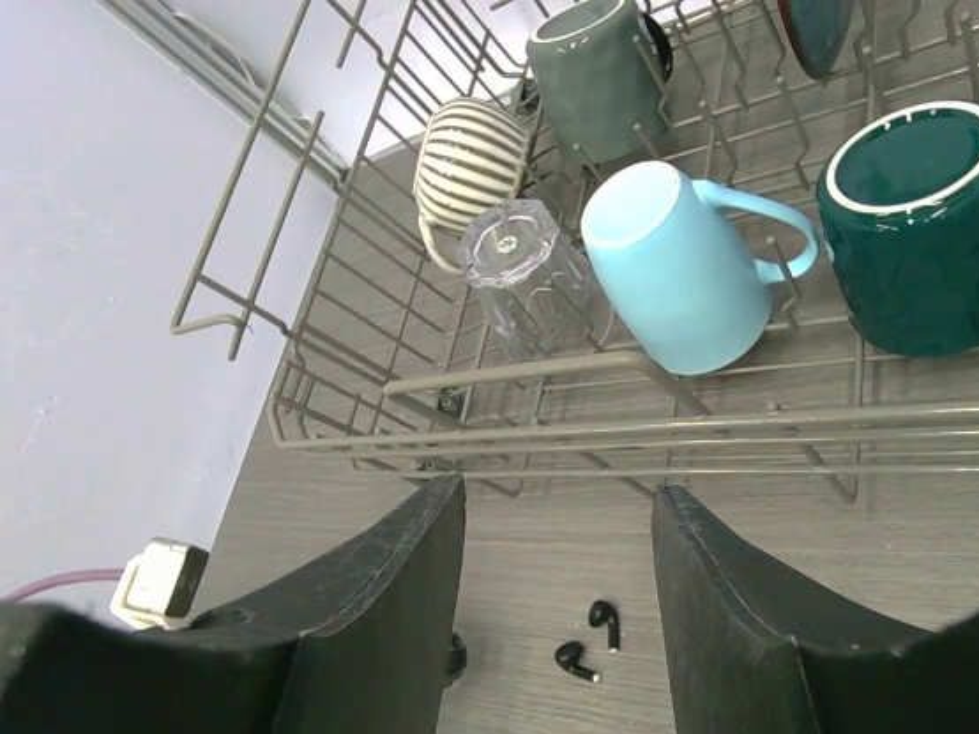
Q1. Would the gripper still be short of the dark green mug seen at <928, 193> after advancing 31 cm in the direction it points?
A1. no

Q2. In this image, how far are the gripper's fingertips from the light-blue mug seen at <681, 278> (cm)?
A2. approximately 22.9 cm

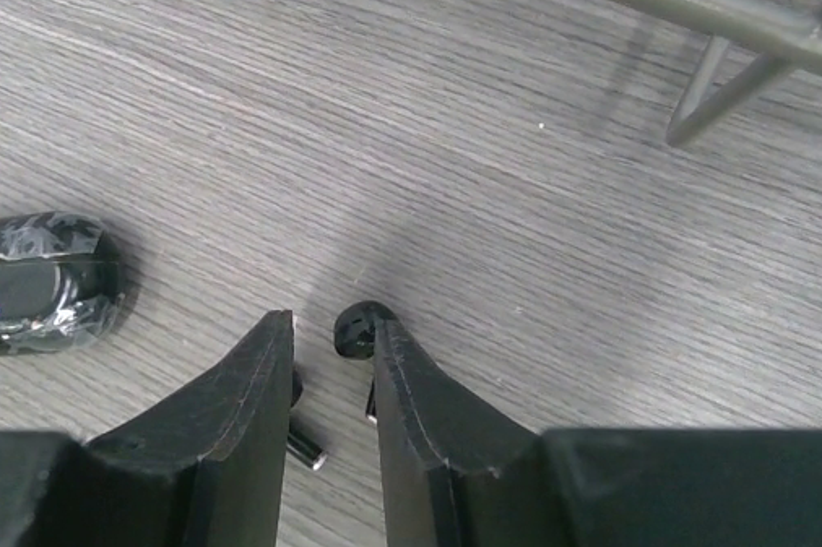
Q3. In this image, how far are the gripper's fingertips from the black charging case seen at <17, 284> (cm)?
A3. approximately 8.5 cm

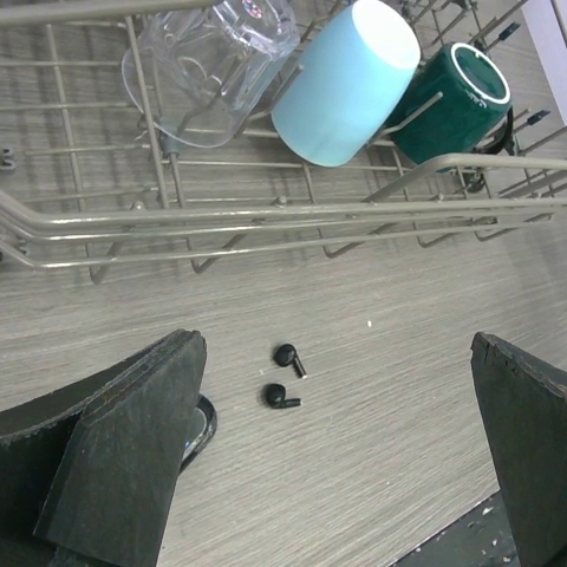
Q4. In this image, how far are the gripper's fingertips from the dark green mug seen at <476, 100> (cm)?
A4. approximately 30.9 cm

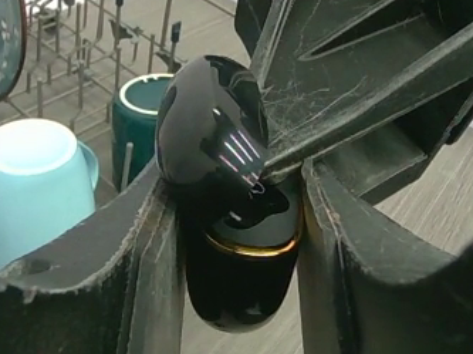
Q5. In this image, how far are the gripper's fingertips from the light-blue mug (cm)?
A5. approximately 22.5 cm

